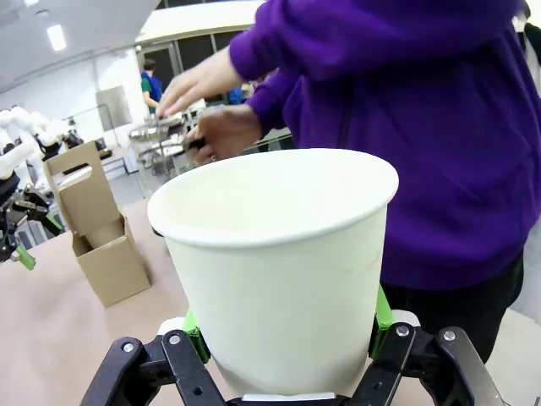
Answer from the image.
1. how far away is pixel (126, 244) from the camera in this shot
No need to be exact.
39 cm
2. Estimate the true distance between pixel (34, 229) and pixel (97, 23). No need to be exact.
329 cm
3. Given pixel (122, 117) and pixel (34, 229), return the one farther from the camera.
Pixel (122, 117)
